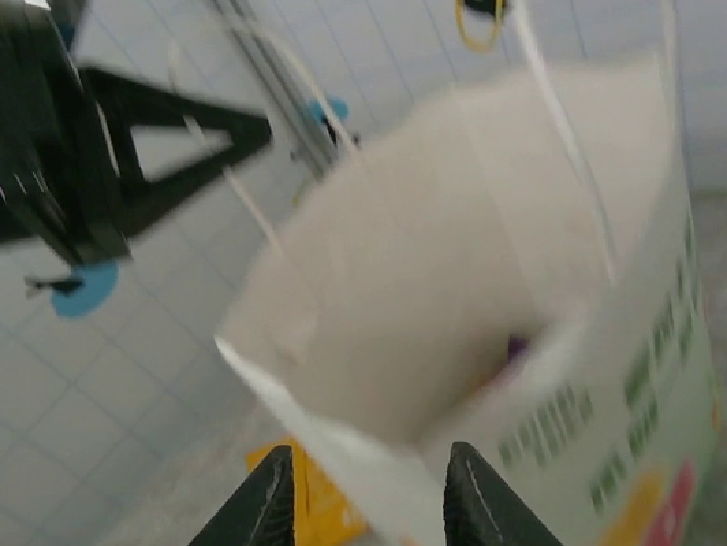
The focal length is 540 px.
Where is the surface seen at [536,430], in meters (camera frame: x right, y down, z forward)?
(0.046, 0.042, 0.142)

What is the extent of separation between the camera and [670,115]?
8.75 inches

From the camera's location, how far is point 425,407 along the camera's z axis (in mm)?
344

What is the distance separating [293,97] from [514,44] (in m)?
0.337

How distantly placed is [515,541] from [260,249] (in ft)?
2.413

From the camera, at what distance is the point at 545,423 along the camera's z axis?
14.4 centimetres

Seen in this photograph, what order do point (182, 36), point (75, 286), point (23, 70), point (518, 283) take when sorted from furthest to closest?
point (182, 36), point (75, 286), point (518, 283), point (23, 70)

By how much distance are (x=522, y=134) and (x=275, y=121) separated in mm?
551

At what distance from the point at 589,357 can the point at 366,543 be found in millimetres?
333

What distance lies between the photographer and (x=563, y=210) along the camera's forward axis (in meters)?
0.317

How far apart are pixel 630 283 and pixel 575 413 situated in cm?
4.1

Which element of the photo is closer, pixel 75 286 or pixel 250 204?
pixel 75 286

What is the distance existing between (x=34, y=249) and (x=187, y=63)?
0.972 ft

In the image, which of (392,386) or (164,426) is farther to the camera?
(164,426)

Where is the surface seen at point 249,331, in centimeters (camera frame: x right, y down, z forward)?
(-4.9, 2.5, 22.8)

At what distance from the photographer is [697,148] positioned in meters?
0.516

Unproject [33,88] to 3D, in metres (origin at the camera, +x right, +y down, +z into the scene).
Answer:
(-0.111, -0.062, 0.178)

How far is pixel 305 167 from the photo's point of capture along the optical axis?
826 mm

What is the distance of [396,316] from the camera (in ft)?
1.063

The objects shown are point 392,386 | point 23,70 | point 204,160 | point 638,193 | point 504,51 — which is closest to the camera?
point 23,70

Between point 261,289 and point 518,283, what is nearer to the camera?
point 261,289

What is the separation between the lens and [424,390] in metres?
0.343

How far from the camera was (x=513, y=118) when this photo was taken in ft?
0.943
